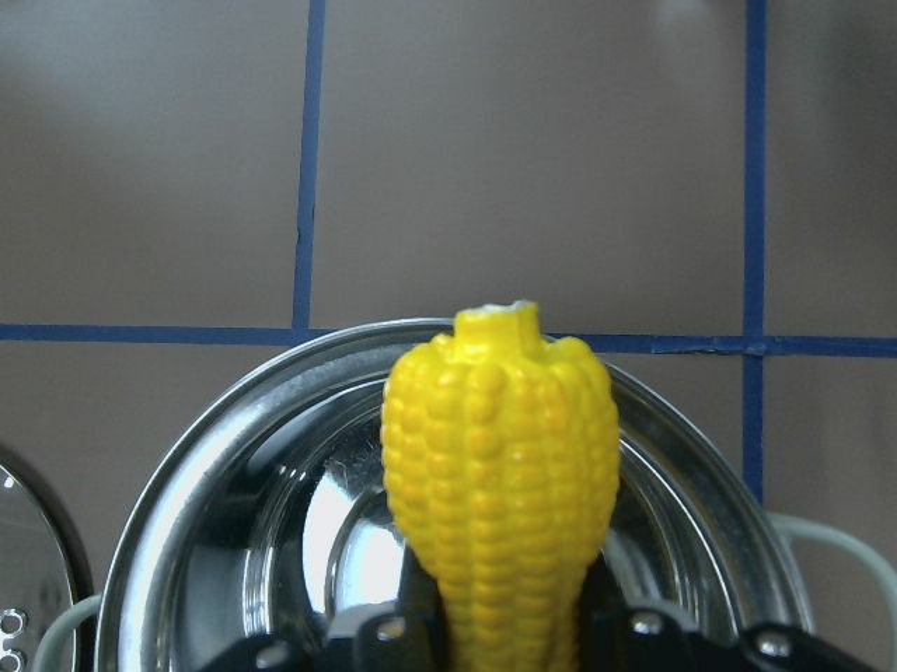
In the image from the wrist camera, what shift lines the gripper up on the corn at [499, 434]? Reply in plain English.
Getting the TCP in line with the corn takes 0.2 cm to the left and 4.2 cm up.

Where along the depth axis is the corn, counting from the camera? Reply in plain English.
The distance between the camera and the corn comes out to 12.8 cm.

